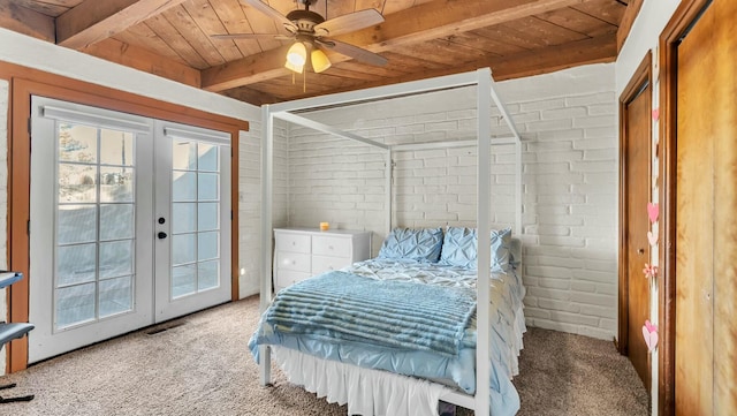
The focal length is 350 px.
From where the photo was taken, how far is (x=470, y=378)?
1529 millimetres

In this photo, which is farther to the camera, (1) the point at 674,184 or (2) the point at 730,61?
(1) the point at 674,184

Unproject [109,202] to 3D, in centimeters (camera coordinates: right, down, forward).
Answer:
(-215, -5, 289)

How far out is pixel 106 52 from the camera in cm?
281

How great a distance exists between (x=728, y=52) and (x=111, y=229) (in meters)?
3.82

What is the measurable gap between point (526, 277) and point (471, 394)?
191 cm

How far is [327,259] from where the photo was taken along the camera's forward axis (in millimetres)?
3750

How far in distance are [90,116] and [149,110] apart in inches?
19.1

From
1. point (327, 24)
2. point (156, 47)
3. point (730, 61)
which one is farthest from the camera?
point (156, 47)

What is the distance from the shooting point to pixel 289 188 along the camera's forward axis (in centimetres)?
462

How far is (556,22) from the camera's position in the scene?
100 inches

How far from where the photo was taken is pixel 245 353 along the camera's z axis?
2633mm

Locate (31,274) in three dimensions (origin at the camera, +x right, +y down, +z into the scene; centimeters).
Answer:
(-237, 47, 245)

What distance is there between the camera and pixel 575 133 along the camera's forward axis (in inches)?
117

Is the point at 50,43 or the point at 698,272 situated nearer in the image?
the point at 698,272

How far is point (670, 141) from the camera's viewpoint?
1516 millimetres

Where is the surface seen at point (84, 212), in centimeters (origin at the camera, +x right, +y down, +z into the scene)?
(-224, 4, 275)

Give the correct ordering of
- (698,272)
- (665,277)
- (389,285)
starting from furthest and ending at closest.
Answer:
1. (389,285)
2. (665,277)
3. (698,272)

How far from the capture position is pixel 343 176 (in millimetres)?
4180

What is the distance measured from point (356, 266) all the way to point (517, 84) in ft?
7.28

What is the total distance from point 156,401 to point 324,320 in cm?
112

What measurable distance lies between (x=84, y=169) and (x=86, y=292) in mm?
967
